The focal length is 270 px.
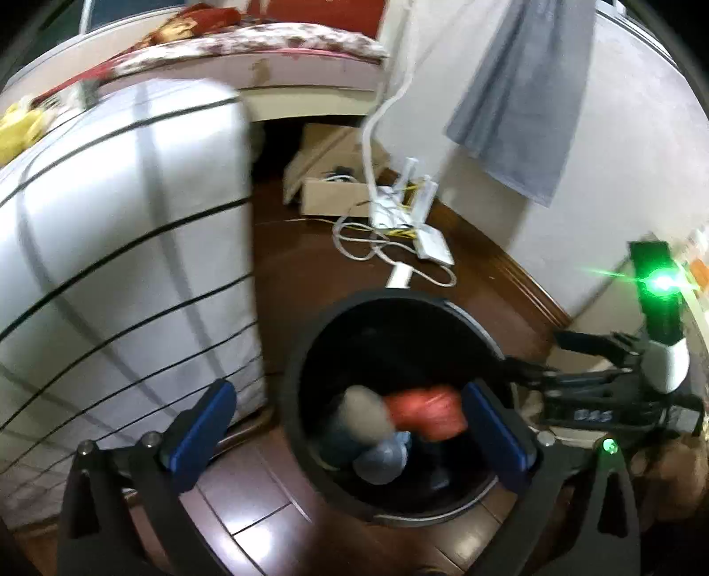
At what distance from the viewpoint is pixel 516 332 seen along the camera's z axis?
63.0 cm

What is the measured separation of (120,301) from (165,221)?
3.6 centimetres

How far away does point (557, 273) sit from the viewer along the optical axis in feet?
1.961

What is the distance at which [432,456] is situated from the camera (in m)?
0.340

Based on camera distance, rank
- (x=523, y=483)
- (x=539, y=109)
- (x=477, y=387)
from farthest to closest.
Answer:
1. (x=539, y=109)
2. (x=477, y=387)
3. (x=523, y=483)

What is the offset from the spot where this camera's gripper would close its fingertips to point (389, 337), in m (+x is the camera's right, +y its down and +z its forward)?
(0.058, 0.013, 0.228)

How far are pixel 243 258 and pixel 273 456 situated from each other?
1.232 feet

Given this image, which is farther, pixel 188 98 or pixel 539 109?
pixel 539 109

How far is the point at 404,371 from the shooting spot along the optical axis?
39.1 centimetres

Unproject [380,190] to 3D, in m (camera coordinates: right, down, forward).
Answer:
(0.118, -0.384, 0.872)

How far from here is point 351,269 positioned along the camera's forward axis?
2.151 ft

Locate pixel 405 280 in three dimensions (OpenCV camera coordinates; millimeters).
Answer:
(125, -45, 565)

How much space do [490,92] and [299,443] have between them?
0.718 m

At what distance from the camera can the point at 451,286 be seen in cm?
68.3

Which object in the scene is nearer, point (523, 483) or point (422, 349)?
point (523, 483)

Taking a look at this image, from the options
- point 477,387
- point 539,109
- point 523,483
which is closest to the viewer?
point 523,483

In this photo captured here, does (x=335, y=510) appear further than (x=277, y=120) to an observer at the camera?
No

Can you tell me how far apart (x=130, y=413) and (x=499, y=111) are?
738 millimetres

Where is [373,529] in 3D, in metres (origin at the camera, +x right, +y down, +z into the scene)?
(0.043, 0.359, 0.315)

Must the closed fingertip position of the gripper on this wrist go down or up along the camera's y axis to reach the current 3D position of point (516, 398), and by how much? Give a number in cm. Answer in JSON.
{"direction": "down", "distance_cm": 6.7}

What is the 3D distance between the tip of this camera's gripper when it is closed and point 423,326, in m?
0.220

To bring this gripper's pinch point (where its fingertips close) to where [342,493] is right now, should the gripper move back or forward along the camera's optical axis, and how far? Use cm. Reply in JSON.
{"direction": "forward", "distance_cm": 3.6}

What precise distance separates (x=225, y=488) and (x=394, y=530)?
27.6 centimetres

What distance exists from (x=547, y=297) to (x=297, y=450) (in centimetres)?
79.2

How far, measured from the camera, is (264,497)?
0.323m

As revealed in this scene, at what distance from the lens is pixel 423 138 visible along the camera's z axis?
29.42 inches

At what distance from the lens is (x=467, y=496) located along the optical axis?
0.172 meters
